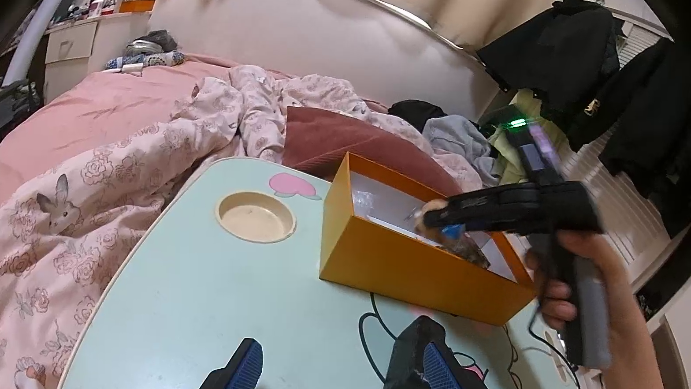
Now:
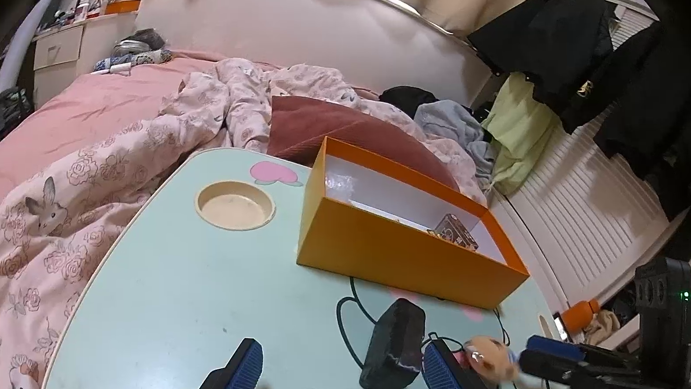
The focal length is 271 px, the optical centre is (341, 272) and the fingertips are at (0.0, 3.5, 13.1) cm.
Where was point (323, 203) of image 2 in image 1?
[351, 220]
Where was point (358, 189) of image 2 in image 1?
[377, 206]
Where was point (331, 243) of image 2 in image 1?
[352, 258]
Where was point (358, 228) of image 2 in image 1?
[378, 245]
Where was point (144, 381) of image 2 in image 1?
out of view
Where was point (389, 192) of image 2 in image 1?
[406, 208]
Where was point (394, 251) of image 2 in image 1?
[415, 269]
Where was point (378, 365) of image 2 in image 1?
[402, 380]
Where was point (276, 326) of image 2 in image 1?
[293, 339]
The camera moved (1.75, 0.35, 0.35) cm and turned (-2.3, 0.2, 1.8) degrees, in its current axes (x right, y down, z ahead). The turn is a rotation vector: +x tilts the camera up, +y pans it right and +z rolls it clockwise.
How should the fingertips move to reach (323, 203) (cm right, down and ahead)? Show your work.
In image 1: (351, 220)
Lens distortion: small
Without the rotation = (351, 220) rotated by (2.3, -0.2, -1.8) degrees = (348, 208)
Disparity in x = 348 − 323 = 25 px
Pixels from centre = 348 − 341 = 7 px
Depth = (focal length × move right − pixels from centre × move ahead) / disparity = (271 × 1.75 − 7 × 0.35) / 25 = (474.25 − 2.45) / 25 = 471.8 / 25 = 18.9 cm
Right of the camera = (x − centre x) × depth / focal length = (323 − 341) × 18.9 / 271 = -1.3 cm
Down from the camera = (y − centre y) × depth / focal length = (203 − 272) × 18.9 / 271 = -4.8 cm
Offset = (right, down, depth) − fingertips = (-1.3, -4.8, 18.9) − (0.0, 3.5, 13.1) = (-1.3, -8.3, 5.8) cm
Would closing now pinch that exact spot? no
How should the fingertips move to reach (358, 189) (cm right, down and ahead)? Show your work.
In image 1: (377, 206)
Lens distortion: small
Without the rotation = (377, 206) rotated by (2.3, -0.2, -1.8) degrees = (374, 193)
Disparity in x = 374 − 358 = 16 px
Pixels from centre = 374 − 341 = 33 px
Depth = (focal length × move right − pixels from centre × move ahead) / disparity = (271 × 1.75 − 33 × 0.35) / 16 = (474.25 − 11.55) / 16 = 462.7 / 16 = 28.9 cm
Right of the camera ≈ 1.9 cm
Down from the camera ≈ -9.1 cm
Offset = (right, down, depth) − fingertips = (1.9, -9.1, 28.9) − (0.0, 3.5, 13.1) = (1.9, -12.6, 15.8) cm
Would closing now pinch that exact spot? no
